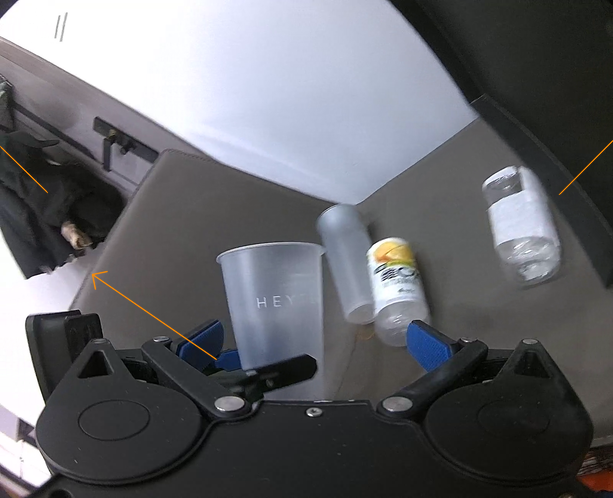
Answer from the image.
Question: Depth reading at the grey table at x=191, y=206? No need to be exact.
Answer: 0.40 metres.

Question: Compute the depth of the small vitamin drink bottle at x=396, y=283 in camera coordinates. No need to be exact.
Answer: 0.30 metres.

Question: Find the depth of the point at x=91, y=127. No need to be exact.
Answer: 0.46 metres.

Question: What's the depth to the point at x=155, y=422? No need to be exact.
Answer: 0.04 metres.

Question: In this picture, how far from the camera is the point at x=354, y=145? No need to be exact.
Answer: 0.45 metres.

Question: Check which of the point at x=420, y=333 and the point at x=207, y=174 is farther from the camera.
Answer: The point at x=207, y=174.

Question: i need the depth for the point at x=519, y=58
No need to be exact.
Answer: 0.14 metres.

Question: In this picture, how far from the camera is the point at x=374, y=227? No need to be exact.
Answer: 0.46 metres.

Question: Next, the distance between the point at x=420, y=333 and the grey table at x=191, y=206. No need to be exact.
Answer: 0.39 metres.

